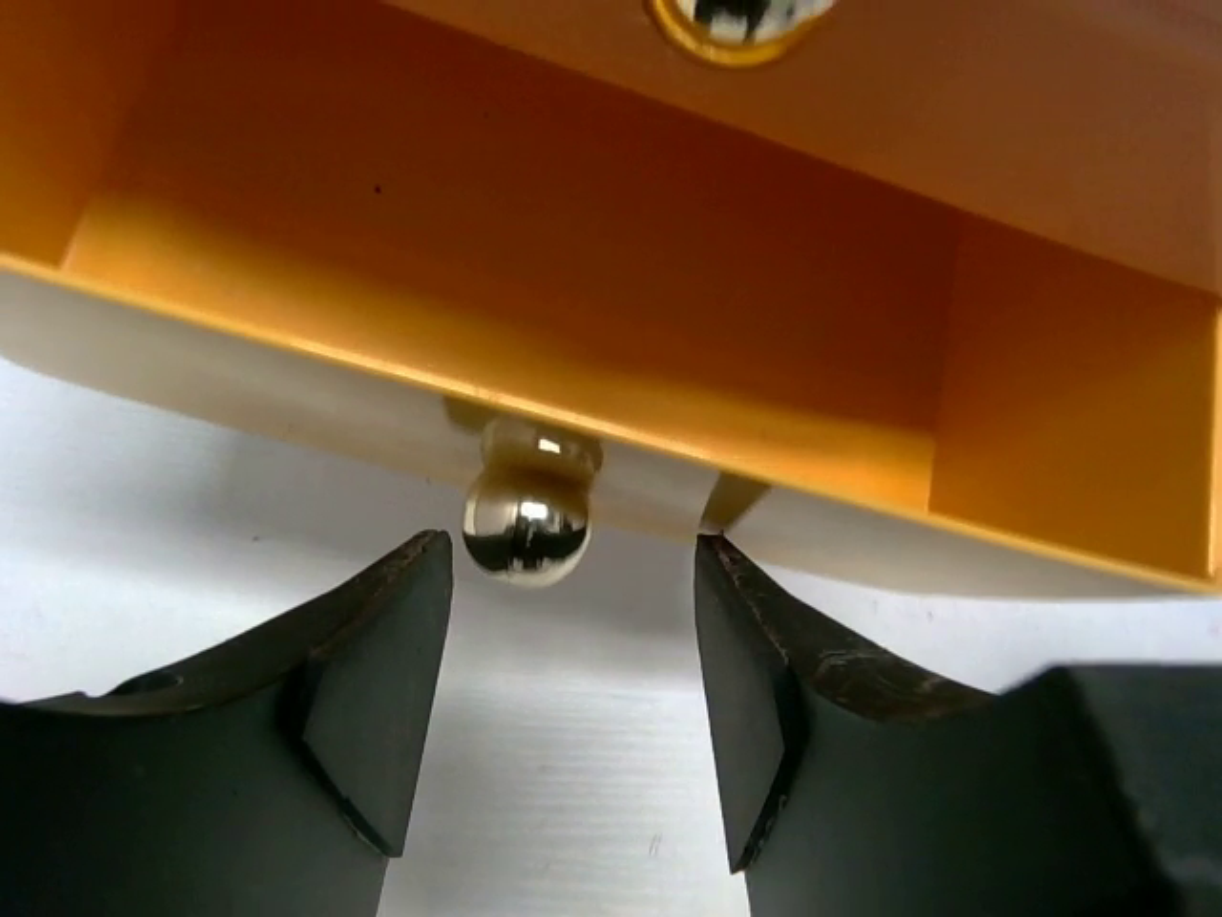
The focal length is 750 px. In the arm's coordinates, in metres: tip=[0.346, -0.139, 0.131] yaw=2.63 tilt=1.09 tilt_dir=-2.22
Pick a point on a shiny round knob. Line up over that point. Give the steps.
Shiny round knob: at (526, 528)
Spot straight below the gripper: (569, 550)
Gap right in the image: about -0.012 m
Gap up in the image: about 0.003 m
Image right, in the arm's axes = (cos(yaw), sin(yaw)) = (cos(2.63), sin(2.63)) = (-0.872, 0.490)
Image up, in the arm's axes = (-sin(yaw), cos(yaw)) = (-0.490, -0.872)
Move = gap right * image right + gap up * image up = -0.012 * (-0.872, 0.490) + 0.003 * (-0.490, -0.872) = (0.009, -0.008) m
Target = tip + move = (0.346, -0.139) + (0.009, -0.008) = (0.355, -0.147) m
Distance to move = sqrt(0.009^2 + (-0.008)^2) = 0.012 m
Lined up before the move (within 0.02 m)? 0.012 < 0.02, so yes
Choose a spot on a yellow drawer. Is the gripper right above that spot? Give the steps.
Yellow drawer: at (573, 251)
Spot straight below the gripper: (569, 550)
Gap right in the image: about 0.005 m
Gap up in the image: about 0.076 m
Image right, in the arm's axes = (cos(yaw), sin(yaw)) = (cos(2.63), sin(2.63)) = (-0.872, 0.490)
Image up, in the arm's axes = (-sin(yaw), cos(yaw)) = (-0.490, -0.872)
Move = gap right * image right + gap up * image up = 0.005 * (-0.872, 0.490) + 0.076 * (-0.490, -0.872) = (-0.042, -0.064) m
Target = tip + move = (0.346, -0.139) + (-0.042, -0.064) = (0.304, -0.203) m
Distance to move = sqrt((-0.042)^2 + (-0.064)^2) = 0.077 m
Lined up (within 0.02 m)? 0.077 >= 0.02, so no
